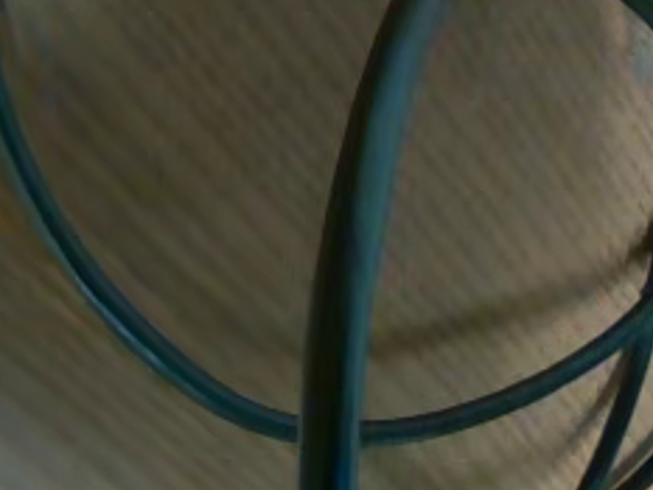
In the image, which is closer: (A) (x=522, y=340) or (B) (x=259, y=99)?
(B) (x=259, y=99)

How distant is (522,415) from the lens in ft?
0.610

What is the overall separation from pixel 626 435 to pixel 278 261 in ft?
0.310

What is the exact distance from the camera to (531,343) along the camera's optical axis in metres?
0.182

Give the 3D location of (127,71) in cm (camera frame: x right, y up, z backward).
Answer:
(-3.0, 2.6, -14.0)

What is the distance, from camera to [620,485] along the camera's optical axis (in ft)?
0.660

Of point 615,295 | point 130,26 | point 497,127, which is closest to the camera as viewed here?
point 130,26

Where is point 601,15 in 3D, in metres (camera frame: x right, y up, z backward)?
(0.051, 0.042, -0.172)

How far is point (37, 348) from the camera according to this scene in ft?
0.470

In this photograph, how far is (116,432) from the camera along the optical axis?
0.496 ft

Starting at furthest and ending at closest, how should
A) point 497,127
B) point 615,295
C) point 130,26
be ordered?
point 615,295 → point 497,127 → point 130,26

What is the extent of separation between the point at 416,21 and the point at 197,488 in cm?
8.9

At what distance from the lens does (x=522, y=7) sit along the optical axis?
165 millimetres

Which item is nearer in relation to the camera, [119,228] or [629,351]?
[119,228]

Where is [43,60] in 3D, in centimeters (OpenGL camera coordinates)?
(-4.1, 2.6, -13.5)

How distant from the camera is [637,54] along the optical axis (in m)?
0.178

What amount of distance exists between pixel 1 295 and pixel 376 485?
8.0 cm

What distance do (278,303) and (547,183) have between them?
0.058 meters

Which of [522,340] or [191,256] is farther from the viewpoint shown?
[522,340]

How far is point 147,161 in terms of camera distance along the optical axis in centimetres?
14.4

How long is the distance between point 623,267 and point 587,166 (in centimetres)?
2.4

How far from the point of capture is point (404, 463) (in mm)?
176
